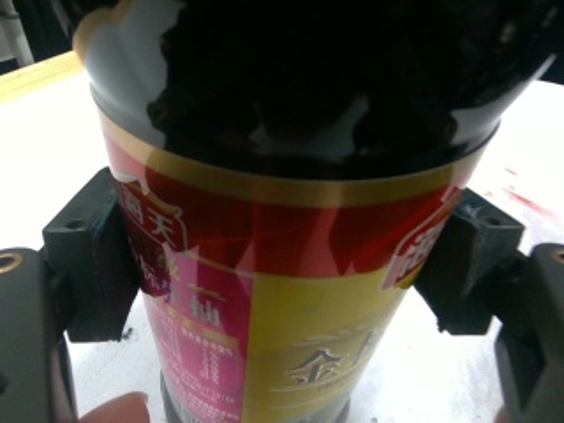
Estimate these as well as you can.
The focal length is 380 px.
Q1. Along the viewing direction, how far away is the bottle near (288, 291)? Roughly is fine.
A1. Close to 7 cm.

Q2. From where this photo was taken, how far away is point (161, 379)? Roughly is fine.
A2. 20 cm, roughly.

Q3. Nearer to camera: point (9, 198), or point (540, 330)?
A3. Point (540, 330) sits closer.

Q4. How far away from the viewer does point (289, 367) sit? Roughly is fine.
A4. Its depth is about 8 cm.

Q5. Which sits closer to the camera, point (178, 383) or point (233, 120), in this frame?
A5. It looks like point (233, 120) is nearer.

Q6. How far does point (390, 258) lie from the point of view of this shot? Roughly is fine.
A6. Close to 7 cm.

